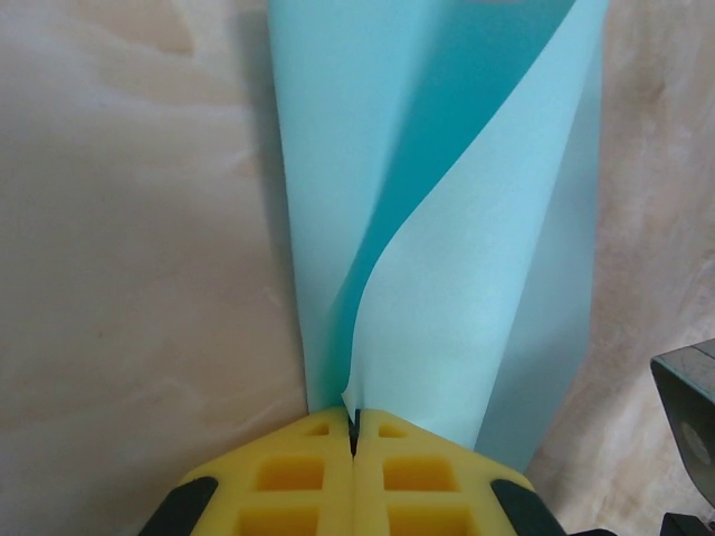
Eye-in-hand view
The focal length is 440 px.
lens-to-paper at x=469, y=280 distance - 9.4 centimeters
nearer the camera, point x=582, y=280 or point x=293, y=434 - point x=293, y=434
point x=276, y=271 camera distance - 7.7 centimeters
